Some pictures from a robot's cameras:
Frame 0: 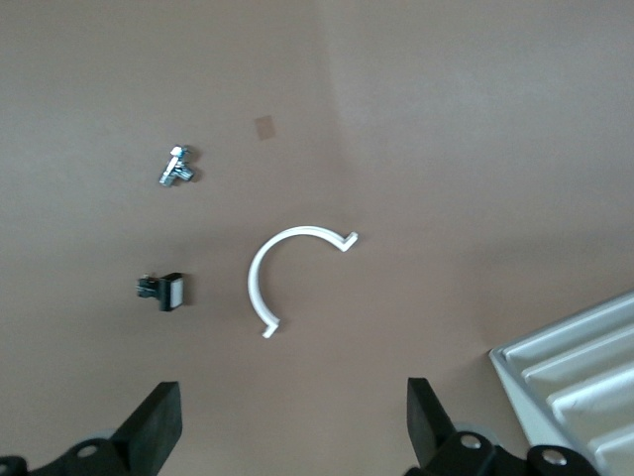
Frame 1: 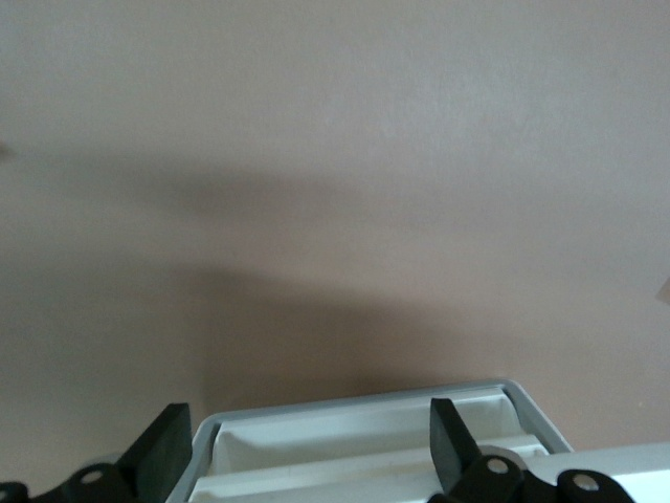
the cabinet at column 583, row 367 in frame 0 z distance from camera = 481 mm
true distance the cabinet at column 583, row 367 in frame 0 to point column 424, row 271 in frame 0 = 229 mm
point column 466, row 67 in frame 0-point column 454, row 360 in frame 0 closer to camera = point column 466, row 67 in frame 0
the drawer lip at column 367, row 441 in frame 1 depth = 342 mm
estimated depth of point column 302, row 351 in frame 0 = 585 mm
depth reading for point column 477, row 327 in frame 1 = 355 mm
